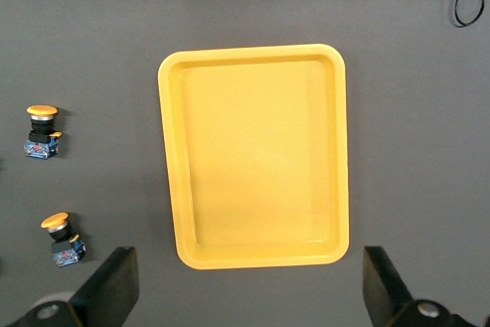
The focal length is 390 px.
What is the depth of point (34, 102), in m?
0.59
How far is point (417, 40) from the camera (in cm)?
56.2
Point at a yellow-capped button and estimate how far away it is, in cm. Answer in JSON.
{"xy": [59, 218], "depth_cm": 60.6}
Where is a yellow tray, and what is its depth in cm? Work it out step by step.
Location: (255, 115)
Edge pixels: (250, 48), (262, 265)
Size in the image = sqrt((262 - 250)^2 + (265 - 48)^2) = 217 px
True size ≈ 33.5 cm
Depth = focal length * true size / size in the image = 390 * 33.5 / 217 = 60.2 cm
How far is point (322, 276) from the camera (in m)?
0.63
